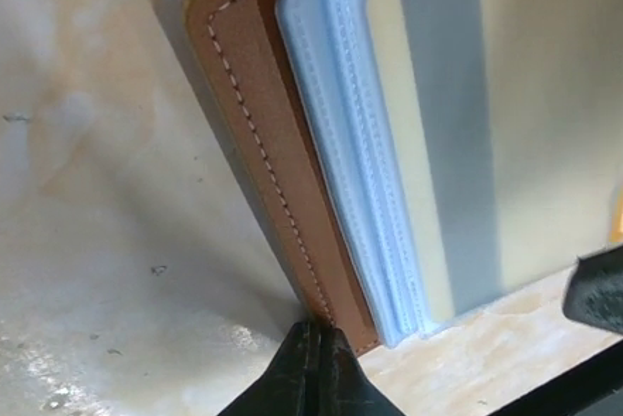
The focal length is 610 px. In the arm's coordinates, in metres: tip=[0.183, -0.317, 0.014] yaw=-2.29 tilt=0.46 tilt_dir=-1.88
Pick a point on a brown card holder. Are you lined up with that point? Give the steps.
Brown card holder: pixel (238, 44)
Spot straight below the gripper: (311, 336)
Offset right in the picture: about -0.015 m
Offset up in the picture: about 0.076 m
Picture right, in the arm's axes = (cos(yaw), sin(yaw)) = (cos(-2.29), sin(-2.29)) = (-0.659, -0.752)
Picture up, in the arm's axes = (-sin(yaw), cos(yaw)) = (0.752, -0.659)
Move = offset right * picture right + offset up * picture up = -0.015 * (-0.659, -0.752) + 0.076 * (0.752, -0.659) = (0.067, -0.039) m
New position = tip + move = (0.183, -0.317) + (0.067, -0.039) = (0.250, -0.356) m
Length of the move = sqrt(0.067^2 + (-0.039)^2) = 0.078 m
Lined up (within 0.02 m)? 0.078 >= 0.02, so no
